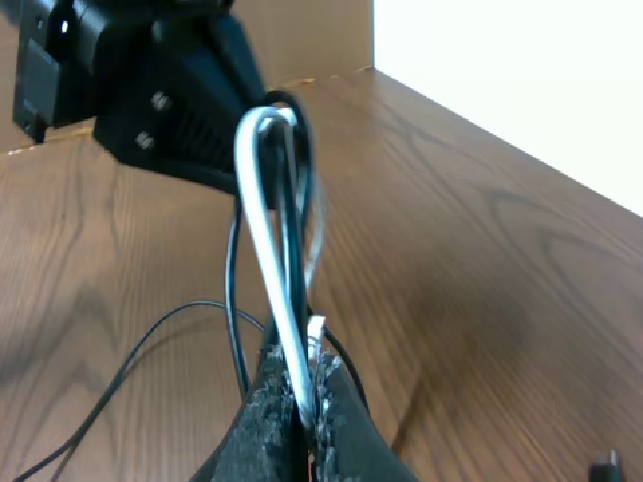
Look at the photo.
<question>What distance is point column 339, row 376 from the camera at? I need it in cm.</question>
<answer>8.1</answer>
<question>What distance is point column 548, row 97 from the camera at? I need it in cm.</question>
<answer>53.8</answer>
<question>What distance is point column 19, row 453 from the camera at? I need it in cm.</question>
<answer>31.0</answer>
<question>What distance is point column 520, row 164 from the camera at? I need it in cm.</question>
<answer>56.8</answer>
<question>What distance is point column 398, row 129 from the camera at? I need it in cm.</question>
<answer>68.2</answer>
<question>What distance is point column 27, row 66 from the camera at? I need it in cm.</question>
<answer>14.6</answer>
